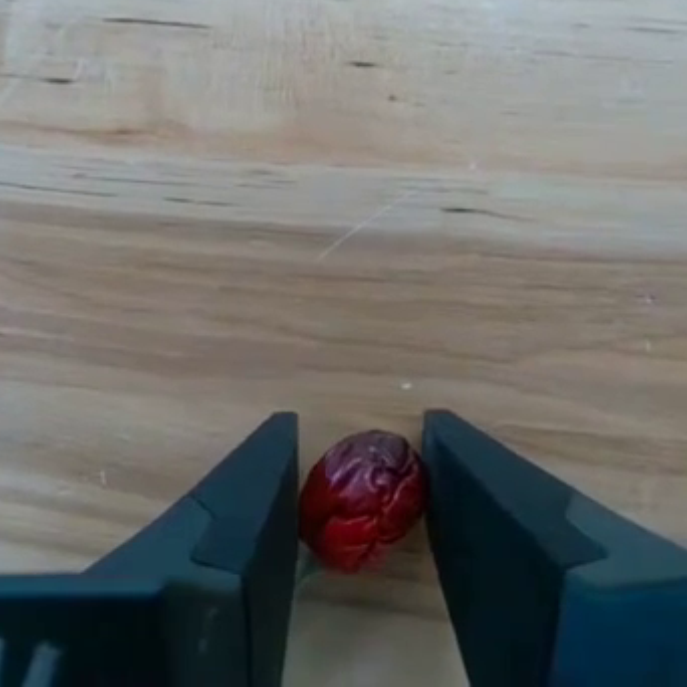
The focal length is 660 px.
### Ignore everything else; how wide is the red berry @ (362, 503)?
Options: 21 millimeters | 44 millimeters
21 millimeters

